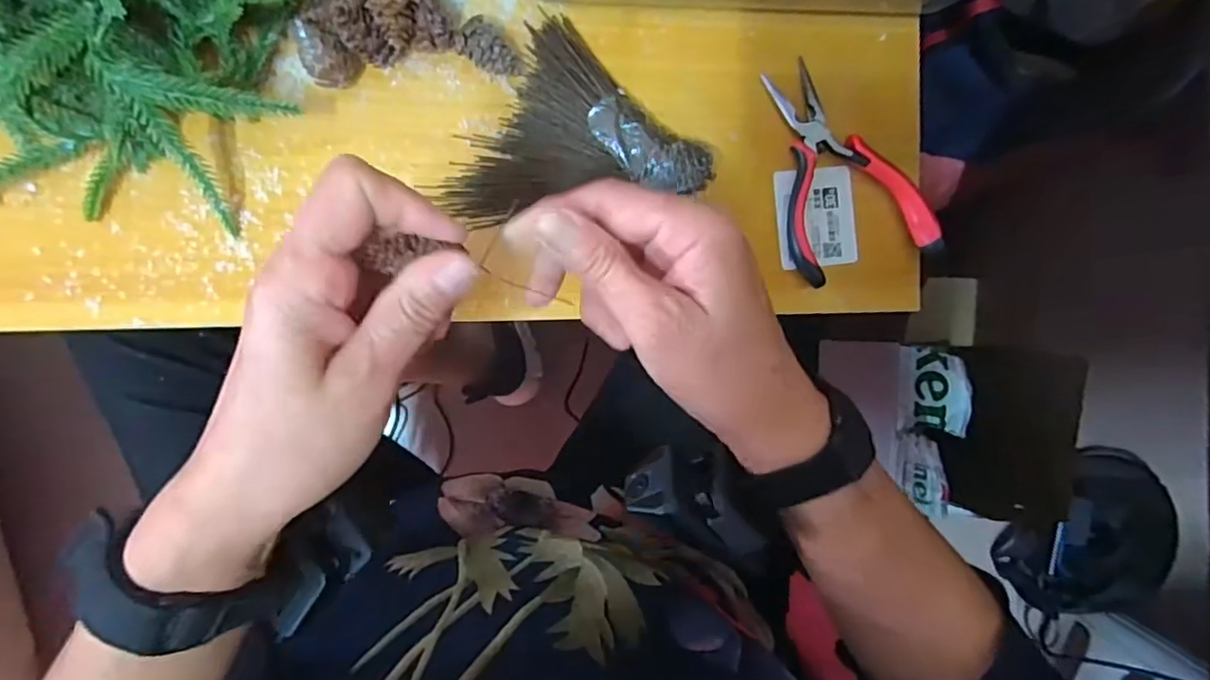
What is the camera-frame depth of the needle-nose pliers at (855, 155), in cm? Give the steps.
Edges: (760, 75), (823, 286)
Actual size across the view ≈ 13.1 cm
Size in pixels = √((823 − 760)² + (286 − 75)²) = 220 px
Focal length ≈ 610 px
Distance = focal length × actual size / size in pixels = 610 × 13.1 / 220 = 36.3 cm
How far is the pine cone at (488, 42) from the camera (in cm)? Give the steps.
Edges: (458, 28), (522, 72)
Actual size across the view ≈ 4.3 cm
Size in pixels = √((522 − 458)² + (72 − 28)²) = 78 px
Distance = focal length × actual size / size in pixels = 610 × 4.3 / 78 = 33.6 cm
